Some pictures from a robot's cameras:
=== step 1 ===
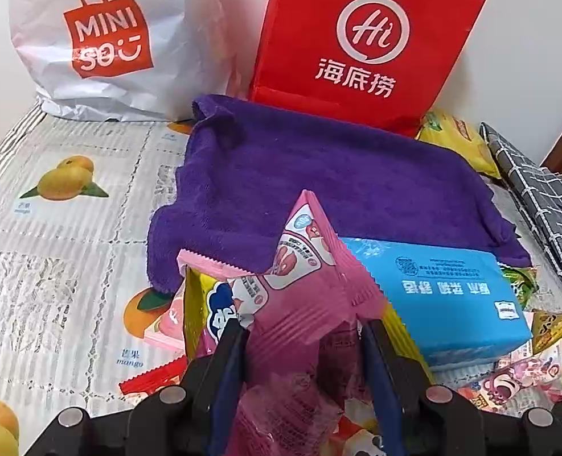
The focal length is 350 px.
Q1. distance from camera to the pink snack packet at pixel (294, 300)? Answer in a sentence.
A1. The z-distance from the camera to the pink snack packet at pixel (294, 300) is 10.4 cm.

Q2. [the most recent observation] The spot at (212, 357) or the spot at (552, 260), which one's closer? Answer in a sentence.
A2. Of the spot at (552, 260) and the spot at (212, 357), the lower depth value goes to the spot at (212, 357).

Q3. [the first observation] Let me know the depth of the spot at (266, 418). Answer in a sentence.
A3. The spot at (266, 418) has a depth from the camera of 10.6 cm.

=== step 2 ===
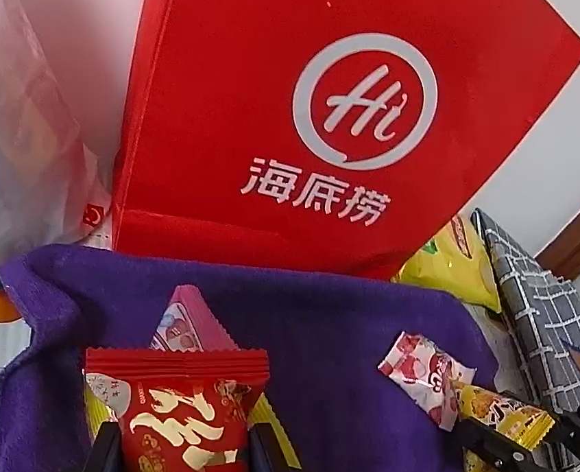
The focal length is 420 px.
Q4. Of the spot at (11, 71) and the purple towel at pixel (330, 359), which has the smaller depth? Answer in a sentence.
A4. Between the spot at (11, 71) and the purple towel at pixel (330, 359), the lens is nearest to the spot at (11, 71).

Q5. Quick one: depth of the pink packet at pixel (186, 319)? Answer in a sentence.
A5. Along the camera's viewing axis, the pink packet at pixel (186, 319) is 17.9 cm out.

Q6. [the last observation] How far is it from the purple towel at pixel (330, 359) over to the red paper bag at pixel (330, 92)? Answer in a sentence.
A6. Measured point to point, the purple towel at pixel (330, 359) and the red paper bag at pixel (330, 92) are 17.2 cm apart.

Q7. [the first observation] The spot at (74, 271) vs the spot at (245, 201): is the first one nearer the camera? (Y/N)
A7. Y

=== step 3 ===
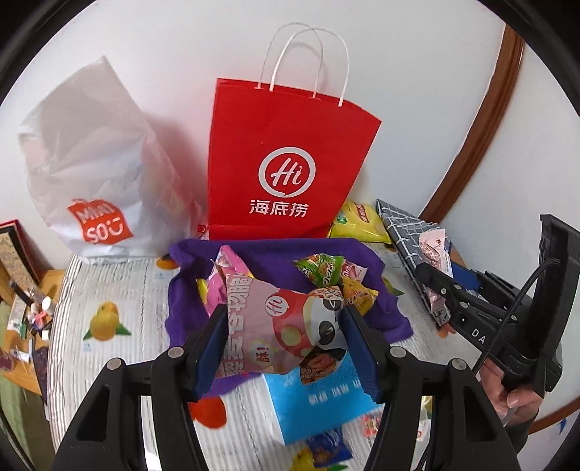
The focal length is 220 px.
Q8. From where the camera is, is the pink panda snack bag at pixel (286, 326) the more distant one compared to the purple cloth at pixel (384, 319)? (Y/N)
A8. N

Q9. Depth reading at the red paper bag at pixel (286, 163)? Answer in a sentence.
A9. Along the camera's viewing axis, the red paper bag at pixel (286, 163) is 29.5 cm out.

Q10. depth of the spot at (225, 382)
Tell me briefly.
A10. The spot at (225, 382) is at a depth of 21.5 cm.

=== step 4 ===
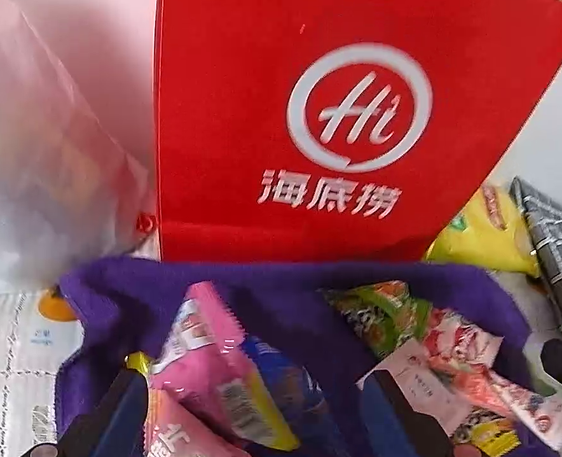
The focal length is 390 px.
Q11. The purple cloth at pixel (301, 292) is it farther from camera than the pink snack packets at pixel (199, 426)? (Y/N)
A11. Y

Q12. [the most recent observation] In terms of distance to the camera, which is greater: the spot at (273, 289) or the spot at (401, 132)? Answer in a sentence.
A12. Depth comparison of the spot at (273, 289) and the spot at (401, 132): the farther is the spot at (273, 289).

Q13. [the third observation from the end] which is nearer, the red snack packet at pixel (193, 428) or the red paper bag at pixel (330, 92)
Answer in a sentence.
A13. Out of the red snack packet at pixel (193, 428) and the red paper bag at pixel (330, 92), closest to the camera is the red snack packet.

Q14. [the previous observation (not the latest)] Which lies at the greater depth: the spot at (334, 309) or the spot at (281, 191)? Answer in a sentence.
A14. Comparing how far the spot at (334, 309) and the spot at (281, 191) are from the camera, the farther is the spot at (281, 191).

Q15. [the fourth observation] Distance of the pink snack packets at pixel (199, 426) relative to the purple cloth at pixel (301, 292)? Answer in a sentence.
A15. The distance of the purple cloth at pixel (301, 292) from the pink snack packets at pixel (199, 426) is about 14.4 cm.

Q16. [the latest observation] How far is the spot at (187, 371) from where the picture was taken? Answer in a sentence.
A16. The distance from the camera to the spot at (187, 371) is 18.0 cm.

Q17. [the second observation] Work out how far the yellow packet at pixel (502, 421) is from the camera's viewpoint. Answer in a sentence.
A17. The picture puts the yellow packet at pixel (502, 421) at a depth of 21.4 cm.

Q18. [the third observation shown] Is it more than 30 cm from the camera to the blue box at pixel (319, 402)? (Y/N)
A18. N

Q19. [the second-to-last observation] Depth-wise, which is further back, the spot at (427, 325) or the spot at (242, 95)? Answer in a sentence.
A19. Looking at the spot at (427, 325) and the spot at (242, 95), the one further back is the spot at (427, 325).

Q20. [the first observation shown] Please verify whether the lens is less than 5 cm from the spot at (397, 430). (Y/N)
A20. N

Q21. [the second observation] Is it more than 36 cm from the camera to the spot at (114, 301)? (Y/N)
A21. N

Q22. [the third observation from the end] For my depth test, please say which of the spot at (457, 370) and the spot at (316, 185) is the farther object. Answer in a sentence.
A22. Out of the spot at (457, 370) and the spot at (316, 185), the one further from the camera is the spot at (457, 370).

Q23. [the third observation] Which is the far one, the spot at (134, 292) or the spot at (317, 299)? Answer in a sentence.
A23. Comparing the spot at (134, 292) with the spot at (317, 299), the object at greater depth is the spot at (134, 292).

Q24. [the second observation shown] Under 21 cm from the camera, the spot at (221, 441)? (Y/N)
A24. Y

